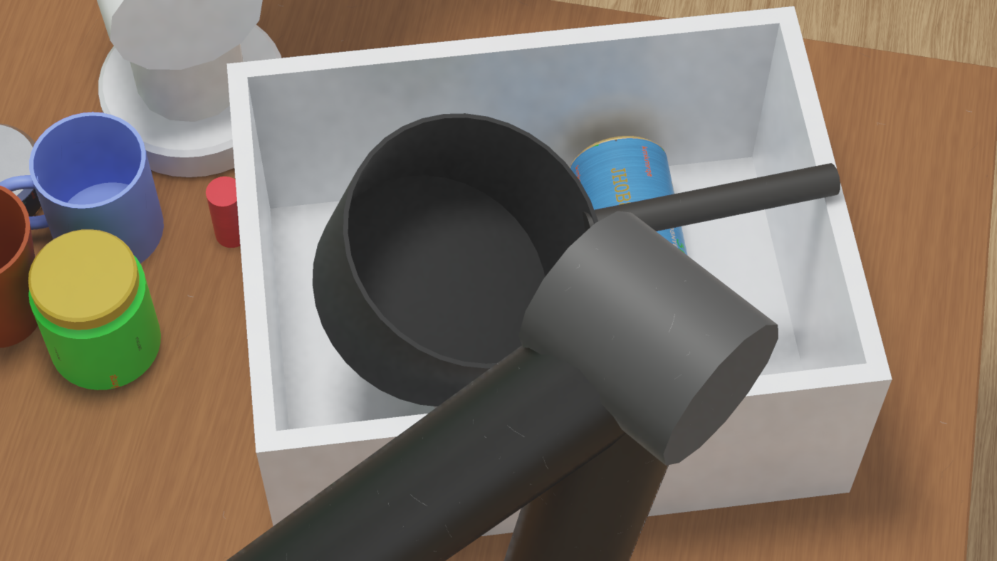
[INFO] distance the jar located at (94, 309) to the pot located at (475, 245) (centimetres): 26
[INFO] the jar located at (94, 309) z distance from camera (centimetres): 135
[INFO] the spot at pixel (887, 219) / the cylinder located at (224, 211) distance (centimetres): 50
